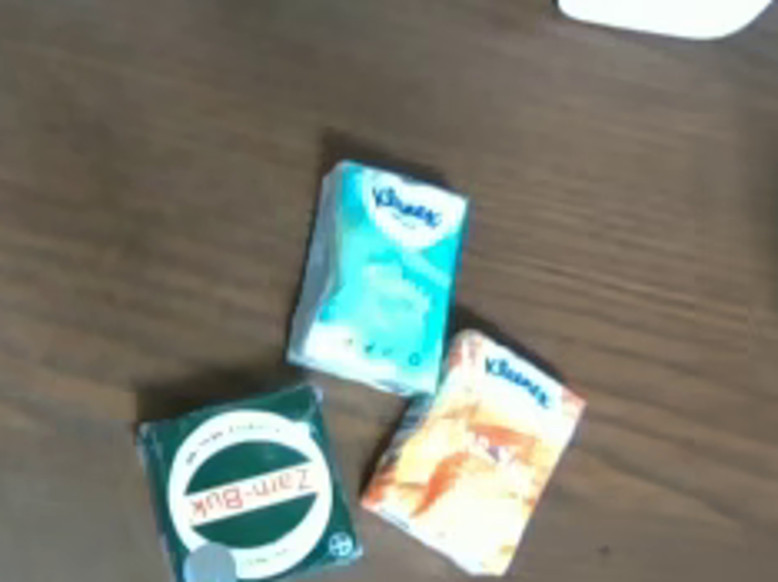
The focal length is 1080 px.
Query: Is the tissue packet at [377, 297] narrow enough to fit between fingers with a 3 cm opening?
Result: no
Query: Where is the orange packet at [463, 470] vertically in the frame compared to the tissue packet at [377, 297], up or down?
Result: down
Query: The orange packet at [463, 470] wider than 10 cm?
Result: no
